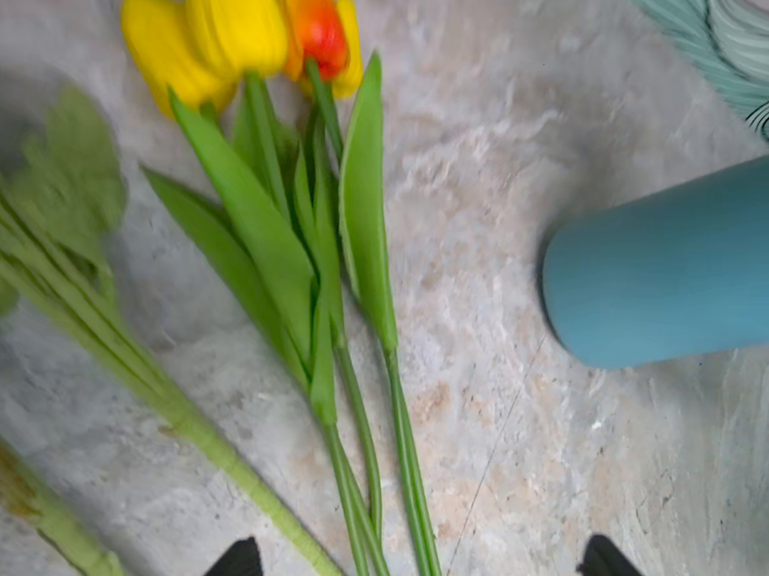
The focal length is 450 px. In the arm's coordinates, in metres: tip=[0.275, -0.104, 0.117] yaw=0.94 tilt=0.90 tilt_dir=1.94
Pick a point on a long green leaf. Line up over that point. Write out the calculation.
Long green leaf: at (364, 141)
Where the gripper would land: (272, 491)
Offset right in the picture ≈ 0.016 m
Offset up in the picture ≈ 0.133 m
Picture right, in the arm's axes = (cos(yaw), sin(yaw)) = (cos(0.94), sin(0.94)) = (0.590, 0.808)
Picture up, in the arm's axes = (-sin(yaw), cos(yaw)) = (-0.808, 0.590)
Move = offset right * picture right + offset up * picture up = 0.016 * (0.590, 0.808) + 0.133 * (-0.808, 0.590) = (-0.098, 0.091) m
Target = tip + move = (0.275, -0.104) + (-0.098, 0.091) = (0.177, -0.013) m
Length of the move = sqrt((-0.098)^2 + 0.091^2) = 0.134 m
Lined up already (within 0.02 m)? 0.134 >= 0.02, so no
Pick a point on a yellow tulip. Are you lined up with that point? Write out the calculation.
Yellow tulip: at (156, 30)
Where the gripper would land: (272, 491)
Offset right in the picture ≈ -0.063 m
Offset up in the picture ≈ 0.161 m
Picture right, in the arm's axes = (cos(yaw), sin(yaw)) = (cos(0.94), sin(0.94)) = (0.590, 0.808)
Picture up, in the arm's axes = (-sin(yaw), cos(yaw)) = (-0.808, 0.590)
Move = offset right * picture right + offset up * picture up = -0.063 * (0.590, 0.808) + 0.161 * (-0.808, 0.590) = (-0.167, 0.044) m
Target = tip + move = (0.275, -0.104) + (-0.167, 0.044) = (0.108, -0.060) m
Length of the move = sqrt((-0.167)^2 + 0.044^2) = 0.173 m
Lined up (within 0.02 m)? 0.173 >= 0.02, so no
